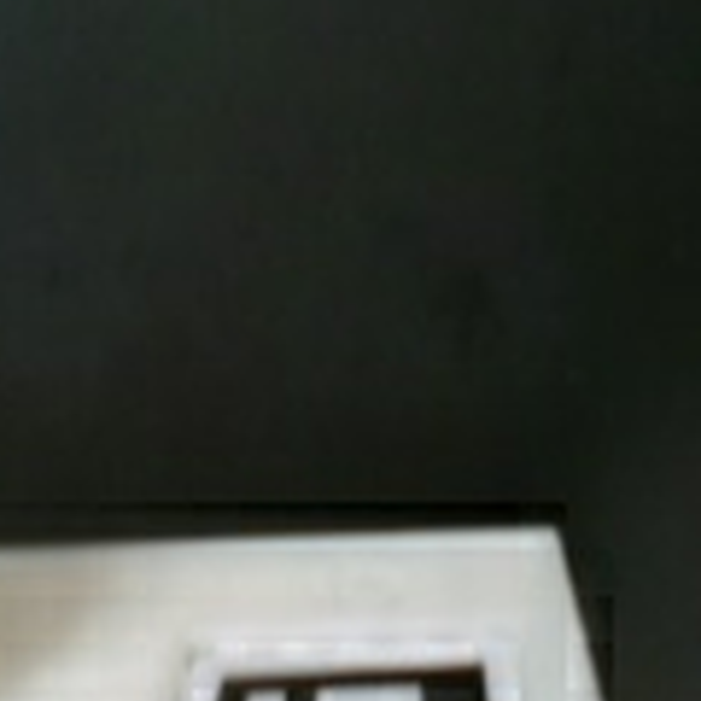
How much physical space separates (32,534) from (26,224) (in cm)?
1.9

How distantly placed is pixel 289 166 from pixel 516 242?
0.97 inches

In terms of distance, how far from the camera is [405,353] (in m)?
0.101

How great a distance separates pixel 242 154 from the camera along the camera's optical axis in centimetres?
10.0

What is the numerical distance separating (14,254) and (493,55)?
5.2cm

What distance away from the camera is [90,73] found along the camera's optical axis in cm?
10.0

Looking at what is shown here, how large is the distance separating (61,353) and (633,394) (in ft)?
0.205

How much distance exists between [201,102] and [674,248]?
0.168ft

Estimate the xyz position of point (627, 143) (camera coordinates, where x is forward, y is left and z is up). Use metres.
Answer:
(0.097, -0.029, 0.012)

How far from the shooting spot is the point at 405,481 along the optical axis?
10.2 centimetres

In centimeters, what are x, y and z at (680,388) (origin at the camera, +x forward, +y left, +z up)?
(9.9, -3.6, -0.2)

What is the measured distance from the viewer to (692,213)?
0.097m

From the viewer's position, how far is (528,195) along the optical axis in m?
0.098

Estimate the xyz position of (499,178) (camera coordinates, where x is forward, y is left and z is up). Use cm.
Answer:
(9.8, -1.6, 1.0)

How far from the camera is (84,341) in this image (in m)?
0.103

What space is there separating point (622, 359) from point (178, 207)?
0.049 meters

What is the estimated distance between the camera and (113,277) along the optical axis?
102 mm

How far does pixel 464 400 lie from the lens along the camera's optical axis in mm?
101
